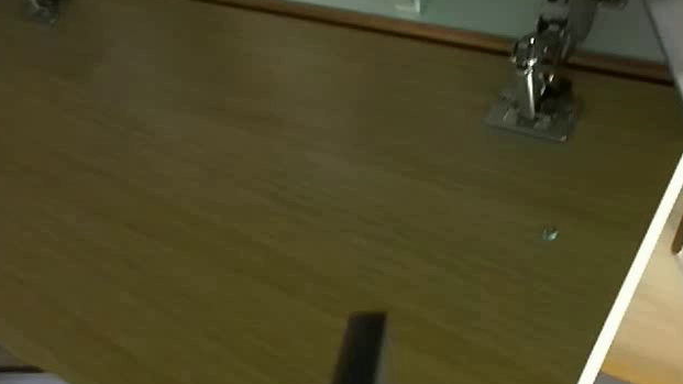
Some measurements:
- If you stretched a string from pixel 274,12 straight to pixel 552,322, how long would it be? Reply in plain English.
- A straight line from pixel 274,12 to pixel 552,322 would be 14.0 inches long.
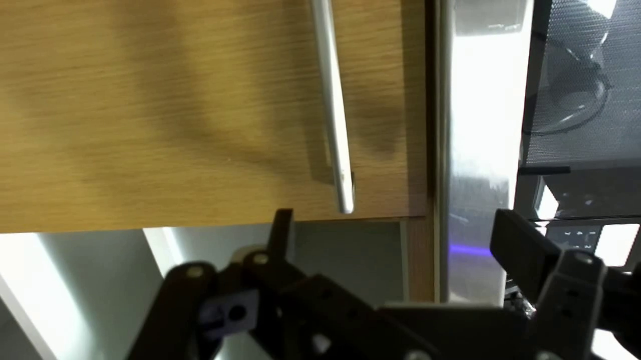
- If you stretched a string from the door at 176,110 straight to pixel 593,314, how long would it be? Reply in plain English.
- A straight line from the door at 176,110 to pixel 593,314 would be 8.9 inches long.
